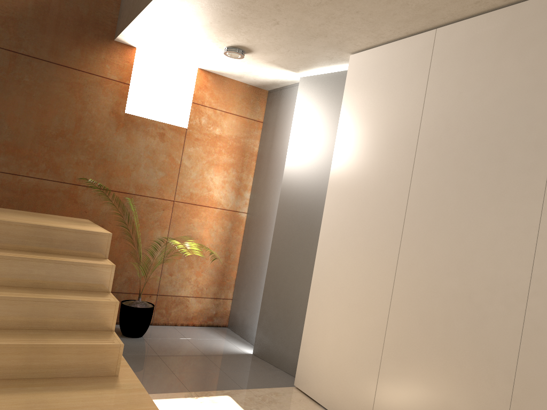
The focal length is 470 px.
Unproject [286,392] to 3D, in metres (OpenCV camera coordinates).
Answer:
(0.09, 1.32, 3.33)

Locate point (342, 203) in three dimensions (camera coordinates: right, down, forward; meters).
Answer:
(0.48, -0.01, 3.33)

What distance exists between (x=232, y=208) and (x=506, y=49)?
3.07 m

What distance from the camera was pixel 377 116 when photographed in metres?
3.15

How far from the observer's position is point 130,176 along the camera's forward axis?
4.34m

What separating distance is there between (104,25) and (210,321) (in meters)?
2.97

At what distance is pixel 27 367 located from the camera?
2.42 metres

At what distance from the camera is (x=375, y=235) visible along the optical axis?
3.00m

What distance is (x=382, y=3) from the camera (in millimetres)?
2667

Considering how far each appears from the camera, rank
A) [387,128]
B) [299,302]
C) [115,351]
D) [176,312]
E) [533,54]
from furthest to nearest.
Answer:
[176,312], [299,302], [387,128], [115,351], [533,54]

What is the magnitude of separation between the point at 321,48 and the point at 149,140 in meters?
1.84

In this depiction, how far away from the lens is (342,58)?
3655 millimetres

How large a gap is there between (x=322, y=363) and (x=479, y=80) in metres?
2.03

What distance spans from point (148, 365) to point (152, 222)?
4.73 feet

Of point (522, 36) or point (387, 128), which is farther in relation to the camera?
point (387, 128)

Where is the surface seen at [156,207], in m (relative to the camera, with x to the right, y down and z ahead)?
(-1.11, 0.03, 4.49)

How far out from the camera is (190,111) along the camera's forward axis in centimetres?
459

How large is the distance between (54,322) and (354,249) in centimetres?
188

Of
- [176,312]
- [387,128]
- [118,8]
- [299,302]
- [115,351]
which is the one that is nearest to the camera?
[115,351]

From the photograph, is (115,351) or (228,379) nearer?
(115,351)

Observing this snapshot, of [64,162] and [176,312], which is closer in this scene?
[64,162]

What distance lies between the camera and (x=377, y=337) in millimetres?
2844

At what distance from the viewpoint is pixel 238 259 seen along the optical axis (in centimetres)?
497
